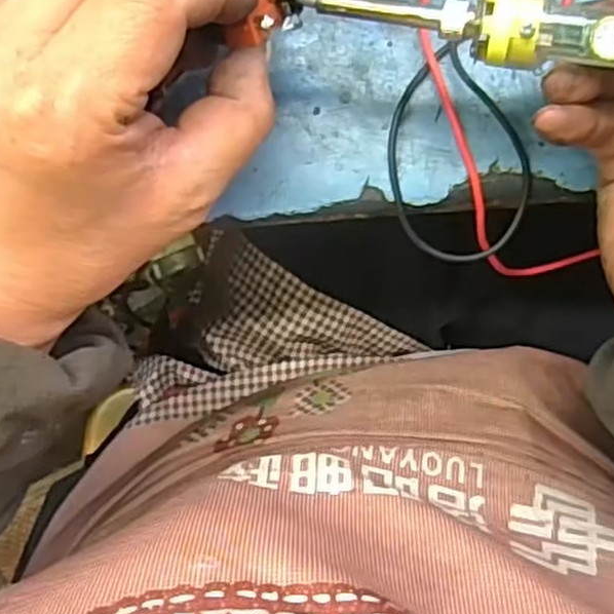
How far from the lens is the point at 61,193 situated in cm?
20.8

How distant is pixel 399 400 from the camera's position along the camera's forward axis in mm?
346

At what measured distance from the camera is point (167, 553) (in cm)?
23.7

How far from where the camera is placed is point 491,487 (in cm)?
30.2

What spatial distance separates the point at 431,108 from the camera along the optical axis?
0.306 metres

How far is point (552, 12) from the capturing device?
23.1 centimetres

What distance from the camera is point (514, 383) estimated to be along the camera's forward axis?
357 mm

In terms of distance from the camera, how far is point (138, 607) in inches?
8.58

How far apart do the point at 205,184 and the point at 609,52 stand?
0.134 meters

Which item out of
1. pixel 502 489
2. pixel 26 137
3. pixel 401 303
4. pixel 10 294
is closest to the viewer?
pixel 26 137

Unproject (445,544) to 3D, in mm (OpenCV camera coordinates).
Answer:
(46, 79, 258)

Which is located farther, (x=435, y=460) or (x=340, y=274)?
(x=340, y=274)

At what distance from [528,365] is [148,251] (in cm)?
20.6

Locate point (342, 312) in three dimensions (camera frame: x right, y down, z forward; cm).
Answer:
(2.1, 0.2, 44.0)

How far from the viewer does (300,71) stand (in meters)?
0.309

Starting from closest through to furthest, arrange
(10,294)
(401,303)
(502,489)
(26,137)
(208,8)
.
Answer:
(26,137) < (208,8) < (10,294) < (502,489) < (401,303)

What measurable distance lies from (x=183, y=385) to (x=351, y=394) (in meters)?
0.142

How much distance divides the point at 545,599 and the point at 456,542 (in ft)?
0.107

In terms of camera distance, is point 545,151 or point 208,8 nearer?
point 208,8

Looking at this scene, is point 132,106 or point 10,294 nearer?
point 132,106

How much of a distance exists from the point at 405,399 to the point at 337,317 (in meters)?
0.104

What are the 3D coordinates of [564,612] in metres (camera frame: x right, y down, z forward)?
(0.079, 0.093, 0.238)

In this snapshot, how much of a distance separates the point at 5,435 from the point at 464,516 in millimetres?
162
